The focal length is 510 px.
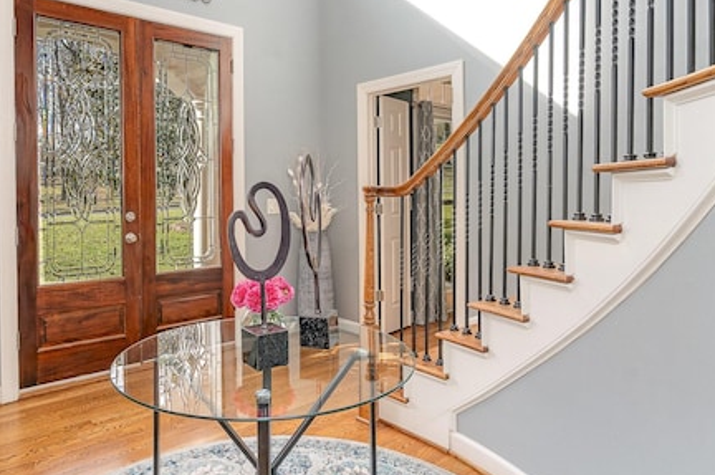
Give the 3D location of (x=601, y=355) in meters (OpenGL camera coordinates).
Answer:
(0.78, -0.38, -1.77)

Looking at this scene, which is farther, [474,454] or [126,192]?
[126,192]

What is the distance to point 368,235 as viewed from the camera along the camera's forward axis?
274 cm

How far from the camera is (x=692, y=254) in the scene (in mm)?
1467

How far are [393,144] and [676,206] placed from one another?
3056 mm

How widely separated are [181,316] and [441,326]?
6.38ft

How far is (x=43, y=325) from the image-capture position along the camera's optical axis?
9.53 feet

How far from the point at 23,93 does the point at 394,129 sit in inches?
111

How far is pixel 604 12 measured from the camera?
2.91 m

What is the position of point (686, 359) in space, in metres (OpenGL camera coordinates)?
(0.88, -0.33, -1.51)

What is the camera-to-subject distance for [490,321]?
218 centimetres

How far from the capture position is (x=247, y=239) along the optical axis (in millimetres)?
3995

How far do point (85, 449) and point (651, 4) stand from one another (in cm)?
284

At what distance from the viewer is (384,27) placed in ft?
13.0

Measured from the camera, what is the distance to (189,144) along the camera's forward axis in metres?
3.58

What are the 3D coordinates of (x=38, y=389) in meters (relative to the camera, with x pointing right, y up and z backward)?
(-1.92, -0.91, -2.90)

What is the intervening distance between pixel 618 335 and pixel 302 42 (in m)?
3.52

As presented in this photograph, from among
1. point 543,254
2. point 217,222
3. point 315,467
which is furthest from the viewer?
point 217,222

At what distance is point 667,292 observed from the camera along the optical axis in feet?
5.07

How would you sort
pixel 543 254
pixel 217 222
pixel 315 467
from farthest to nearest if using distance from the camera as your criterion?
pixel 217 222, pixel 543 254, pixel 315 467

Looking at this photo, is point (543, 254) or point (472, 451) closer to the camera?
point (472, 451)

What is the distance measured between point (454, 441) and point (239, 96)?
2.82 meters

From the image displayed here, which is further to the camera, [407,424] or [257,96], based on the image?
[257,96]
